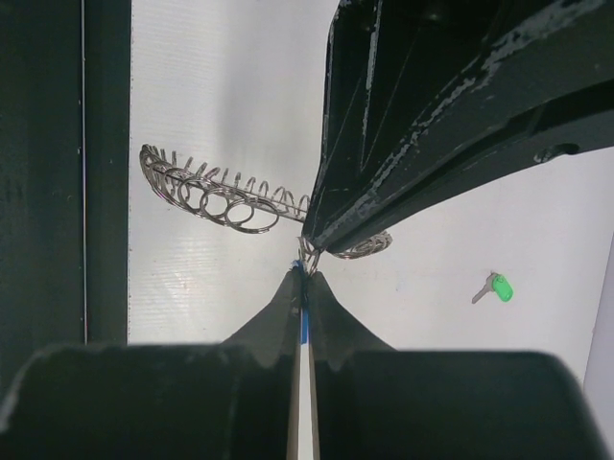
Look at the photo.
Q1. How far into the scene is the point at (159, 45), counting from the camera? A rough figure will do.
A1. 33 cm from the camera.

Q2. Estimate the camera's range to the point at (497, 112). A rough figure will do.
A2. It's about 8 cm away.

Q3. For the point at (554, 175) and the point at (415, 72), which is farther from the camera?
A3. The point at (554, 175) is the more distant one.

Q4. Which one's nearer, the point at (511, 238) or the point at (354, 383)?
A4. It looks like the point at (354, 383) is nearer.

Q5. What distance is the point at (542, 34) from the camera at? A rough figure will do.
A5. Close to 6 cm.

Q6. What distance is there between the point at (542, 34) and the point at (415, 72)? A rough figure will do.
A6. 4 cm or so.

Q7. How far apart are the point at (159, 45) and the point at (511, 238) in real space, point to point? A rough figure will do.
A7. It comes to 48 cm.

